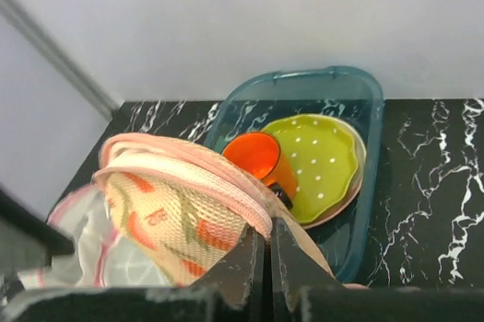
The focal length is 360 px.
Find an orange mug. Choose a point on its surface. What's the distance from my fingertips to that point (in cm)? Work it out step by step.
Where the fingertips would meet: pixel (266, 224), depth ≈ 14.9 cm
Orange mug: pixel (255, 151), depth ≈ 47.7 cm
Ahead = object depth - fingertip depth = 47.7 - 14.9 = 32.8 cm
Right of the fingertips ≈ -1.8 cm
Down from the fingertips ≈ -5.4 cm
Total distance = √(ahead² + right² + down²) = √(32.8² + (-1.8)² + (-5.4)²) = 33.3 cm
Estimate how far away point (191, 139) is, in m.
0.689
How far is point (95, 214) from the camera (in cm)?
57.2
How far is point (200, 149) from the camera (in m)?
0.146
